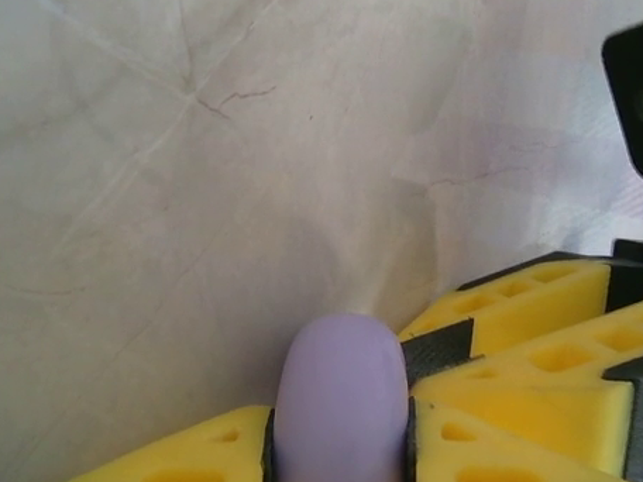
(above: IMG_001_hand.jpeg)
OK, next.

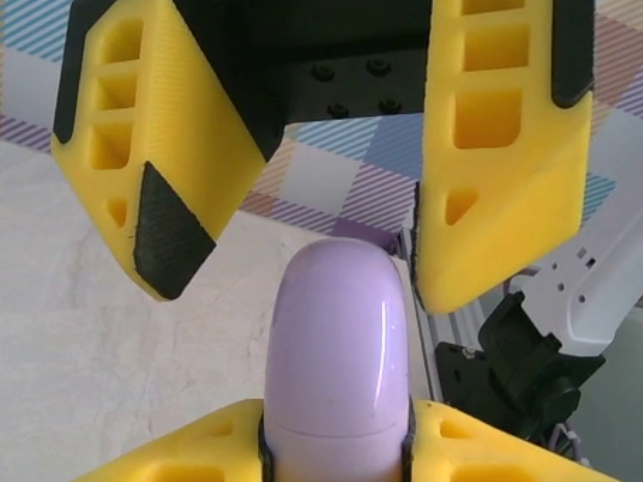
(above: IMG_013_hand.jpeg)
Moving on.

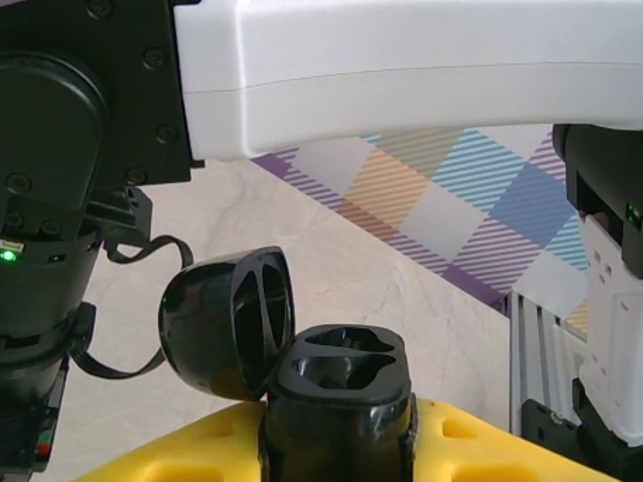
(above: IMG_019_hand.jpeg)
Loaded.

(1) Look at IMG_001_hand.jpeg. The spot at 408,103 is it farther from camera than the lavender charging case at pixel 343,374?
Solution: Yes
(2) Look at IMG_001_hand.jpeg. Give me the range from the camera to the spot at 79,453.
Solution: 7.7 centimeters
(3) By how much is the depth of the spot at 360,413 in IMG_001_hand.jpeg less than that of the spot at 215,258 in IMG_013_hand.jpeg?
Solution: 50.8 centimeters
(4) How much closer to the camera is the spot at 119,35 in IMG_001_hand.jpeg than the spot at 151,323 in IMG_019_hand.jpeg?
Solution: 37.4 centimeters
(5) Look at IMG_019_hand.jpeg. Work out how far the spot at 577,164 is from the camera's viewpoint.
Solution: 26.5 centimeters
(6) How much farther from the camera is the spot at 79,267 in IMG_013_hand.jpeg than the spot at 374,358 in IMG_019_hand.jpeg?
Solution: 42.6 centimeters
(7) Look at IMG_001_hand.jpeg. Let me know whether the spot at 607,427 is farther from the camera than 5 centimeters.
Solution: Yes
